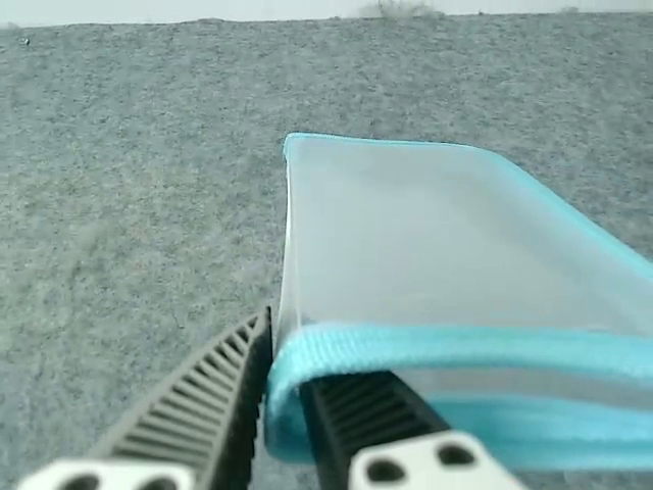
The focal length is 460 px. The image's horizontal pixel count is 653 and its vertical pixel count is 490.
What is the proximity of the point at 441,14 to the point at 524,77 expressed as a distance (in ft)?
0.33

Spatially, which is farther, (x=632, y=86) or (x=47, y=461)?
(x=632, y=86)

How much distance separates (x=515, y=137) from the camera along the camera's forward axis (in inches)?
12.11

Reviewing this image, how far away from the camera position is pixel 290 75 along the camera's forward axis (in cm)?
34.9

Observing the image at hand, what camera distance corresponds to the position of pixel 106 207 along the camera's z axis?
0.27 m

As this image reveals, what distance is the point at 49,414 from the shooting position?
0.667ft

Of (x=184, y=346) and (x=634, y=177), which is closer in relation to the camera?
(x=184, y=346)

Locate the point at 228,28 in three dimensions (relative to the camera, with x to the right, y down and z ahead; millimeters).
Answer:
(-81, -182, 389)

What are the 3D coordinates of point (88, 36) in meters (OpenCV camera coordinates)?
(-0.196, -0.173, 0.383)

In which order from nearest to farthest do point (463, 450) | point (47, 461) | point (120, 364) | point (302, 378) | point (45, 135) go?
1. point (463, 450)
2. point (302, 378)
3. point (47, 461)
4. point (120, 364)
5. point (45, 135)

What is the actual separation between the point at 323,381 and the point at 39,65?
381mm

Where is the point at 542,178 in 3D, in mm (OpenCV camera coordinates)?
(134, -41, 286)

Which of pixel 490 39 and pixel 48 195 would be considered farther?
pixel 490 39

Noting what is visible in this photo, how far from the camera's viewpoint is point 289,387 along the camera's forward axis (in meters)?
0.10

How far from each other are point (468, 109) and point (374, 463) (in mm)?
296

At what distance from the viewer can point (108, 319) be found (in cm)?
23.1

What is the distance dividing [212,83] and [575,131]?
25.8cm

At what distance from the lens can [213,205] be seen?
0.27m

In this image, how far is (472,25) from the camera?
1.277 feet

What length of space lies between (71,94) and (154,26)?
0.333 feet

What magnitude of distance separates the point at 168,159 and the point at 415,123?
0.17 meters

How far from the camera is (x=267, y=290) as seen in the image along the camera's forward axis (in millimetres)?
239

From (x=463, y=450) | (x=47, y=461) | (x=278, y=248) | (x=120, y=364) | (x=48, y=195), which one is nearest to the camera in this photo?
(x=463, y=450)
